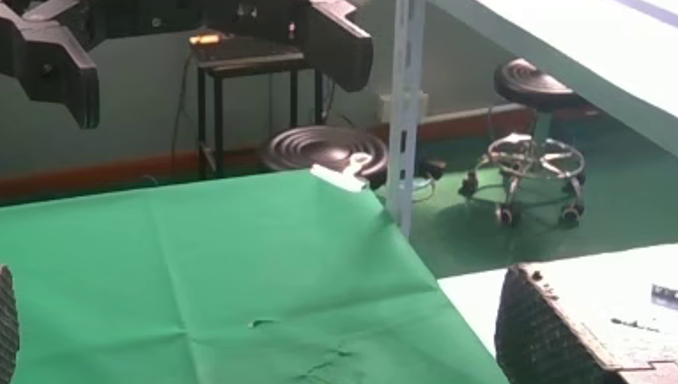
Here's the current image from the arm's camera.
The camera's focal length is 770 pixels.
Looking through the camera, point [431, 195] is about 252.5 centimetres away.
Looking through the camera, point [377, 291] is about 75.5 centimetres away.
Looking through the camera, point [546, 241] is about 232.7 centimetres away.
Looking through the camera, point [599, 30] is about 59.7 centimetres away.
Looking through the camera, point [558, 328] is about 13.5 centimetres away.
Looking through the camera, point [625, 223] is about 244.9 centimetres away.
